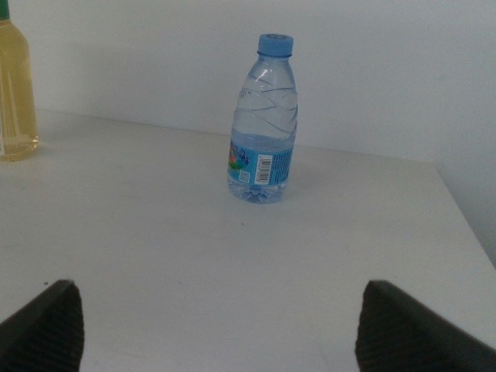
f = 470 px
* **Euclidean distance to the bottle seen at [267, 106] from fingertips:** 35.0 cm
